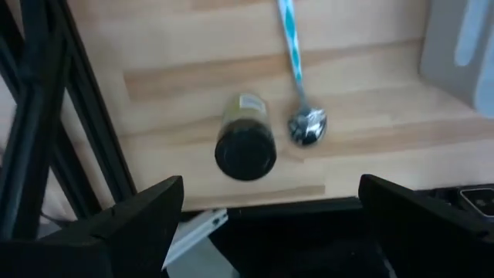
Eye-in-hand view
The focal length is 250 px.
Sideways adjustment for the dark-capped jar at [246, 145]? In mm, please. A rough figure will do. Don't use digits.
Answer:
twelve millimetres left
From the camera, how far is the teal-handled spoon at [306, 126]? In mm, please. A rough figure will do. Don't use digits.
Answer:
two hundred seventy-seven millimetres
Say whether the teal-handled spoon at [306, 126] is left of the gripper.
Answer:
no
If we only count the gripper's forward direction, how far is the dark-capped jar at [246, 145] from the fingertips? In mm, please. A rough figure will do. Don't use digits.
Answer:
sixty-nine millimetres
